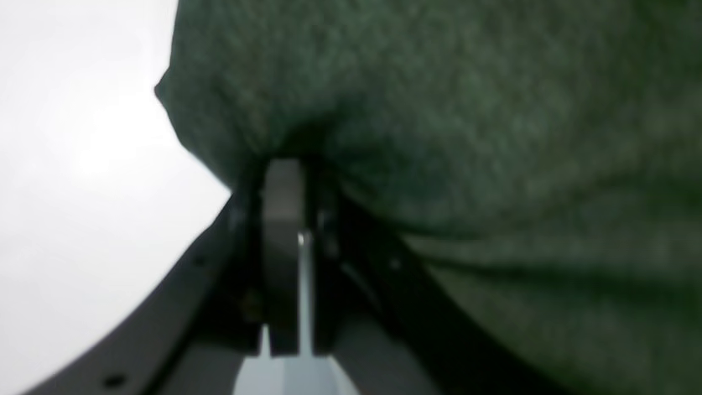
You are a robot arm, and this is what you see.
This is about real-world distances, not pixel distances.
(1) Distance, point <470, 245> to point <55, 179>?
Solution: approximately 126 mm
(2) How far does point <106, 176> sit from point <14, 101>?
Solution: approximately 40 mm
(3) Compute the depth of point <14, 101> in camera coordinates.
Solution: approximately 142 mm
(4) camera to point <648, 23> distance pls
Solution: approximately 116 mm
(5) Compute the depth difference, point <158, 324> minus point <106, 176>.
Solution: approximately -73 mm
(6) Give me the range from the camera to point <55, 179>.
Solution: approximately 139 mm
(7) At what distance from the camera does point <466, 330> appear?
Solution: approximately 69 mm
